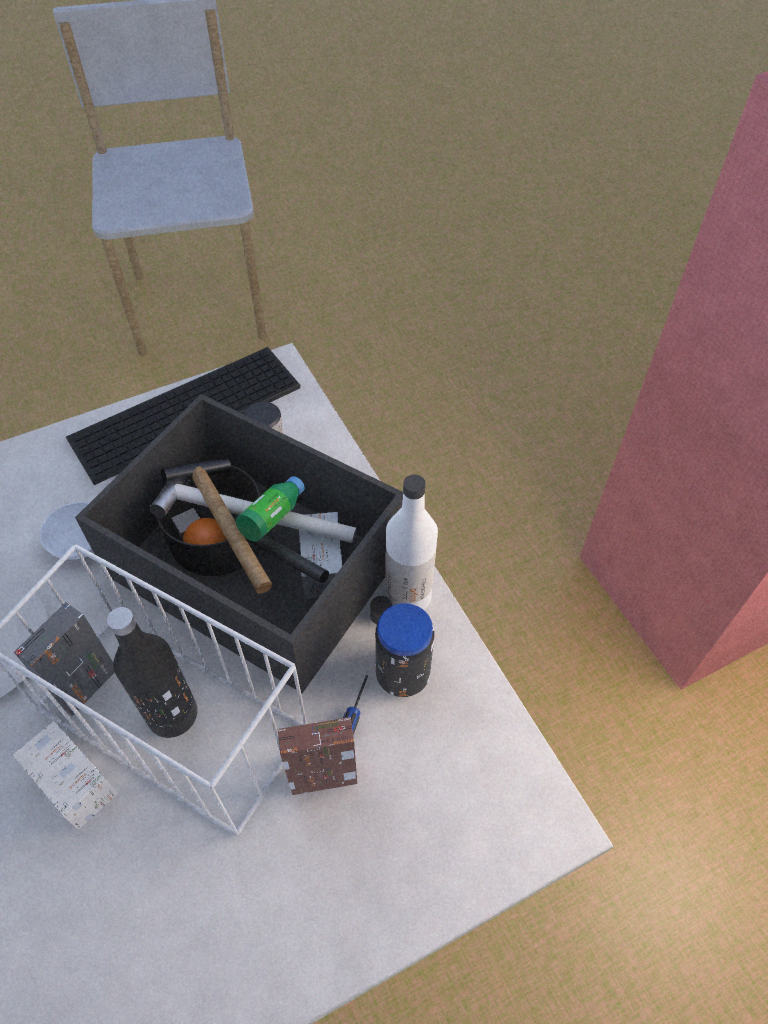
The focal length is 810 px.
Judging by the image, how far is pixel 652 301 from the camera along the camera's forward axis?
2.735 metres

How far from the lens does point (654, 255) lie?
2.878 metres

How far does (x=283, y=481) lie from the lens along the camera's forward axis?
1.420 meters

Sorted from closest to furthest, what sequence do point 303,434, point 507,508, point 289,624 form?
point 289,624 < point 303,434 < point 507,508

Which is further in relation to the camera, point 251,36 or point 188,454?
point 251,36

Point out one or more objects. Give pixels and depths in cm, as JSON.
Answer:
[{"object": "box", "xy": [67, 656], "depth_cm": 113.7}, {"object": "keyboard", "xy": [154, 414], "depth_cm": 155.7}]

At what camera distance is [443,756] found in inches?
46.78

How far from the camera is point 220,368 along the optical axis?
1630 mm

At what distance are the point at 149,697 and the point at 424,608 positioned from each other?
458 millimetres

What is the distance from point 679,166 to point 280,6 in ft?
7.109

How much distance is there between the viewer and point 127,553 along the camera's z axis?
1.214 meters

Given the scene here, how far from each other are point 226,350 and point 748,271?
1707mm

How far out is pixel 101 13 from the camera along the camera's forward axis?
7.006ft

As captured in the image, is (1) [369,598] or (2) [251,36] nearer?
(1) [369,598]

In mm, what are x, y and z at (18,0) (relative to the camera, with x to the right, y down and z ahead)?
(-1810, -2533, 4034)

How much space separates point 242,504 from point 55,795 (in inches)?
19.39

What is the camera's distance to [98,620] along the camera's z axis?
1.316 metres

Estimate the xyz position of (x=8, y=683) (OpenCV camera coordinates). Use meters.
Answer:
(-0.571, 0.261, 1.239)
